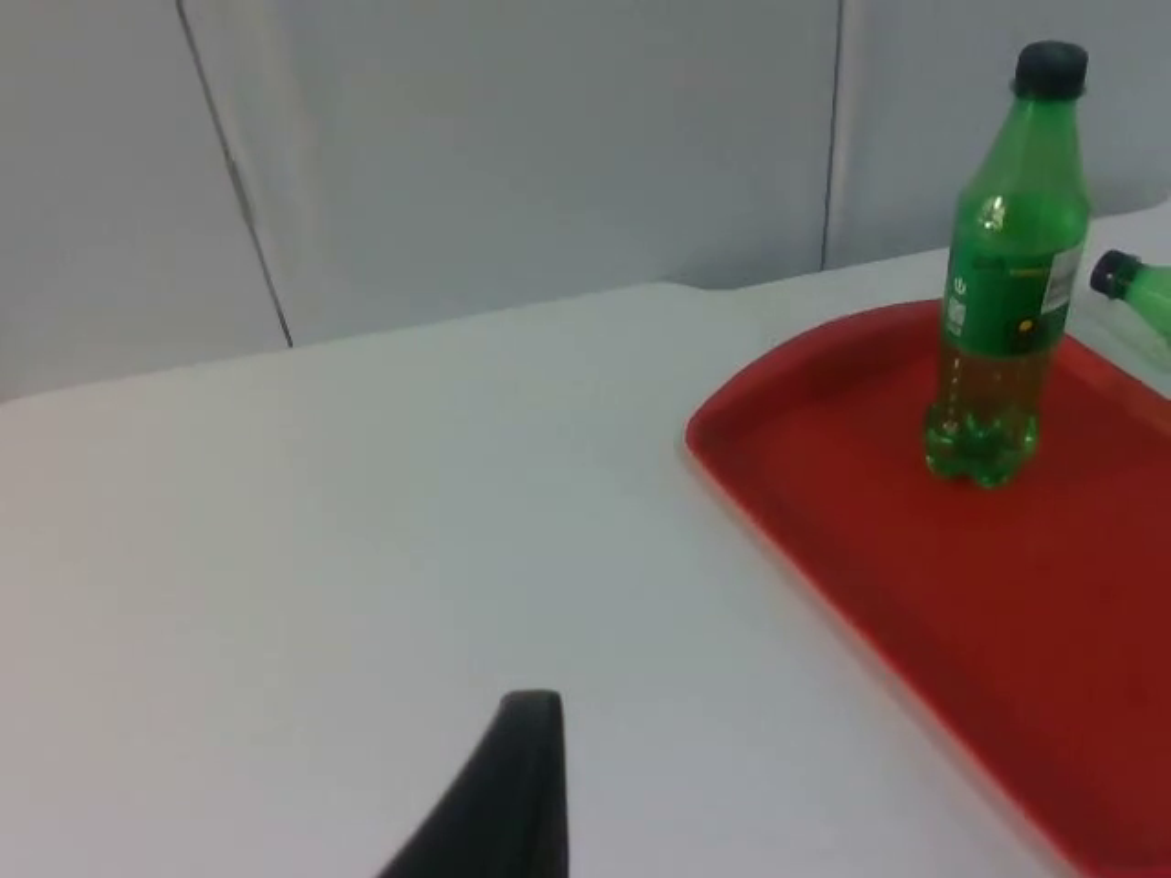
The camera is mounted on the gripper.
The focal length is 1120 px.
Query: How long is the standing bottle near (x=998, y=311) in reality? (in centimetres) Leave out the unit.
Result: 23.6
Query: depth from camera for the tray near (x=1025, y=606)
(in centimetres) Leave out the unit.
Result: 56.6
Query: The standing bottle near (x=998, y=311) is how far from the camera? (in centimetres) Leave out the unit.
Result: 55.0
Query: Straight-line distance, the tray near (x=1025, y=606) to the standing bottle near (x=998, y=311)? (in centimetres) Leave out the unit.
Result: 14.8
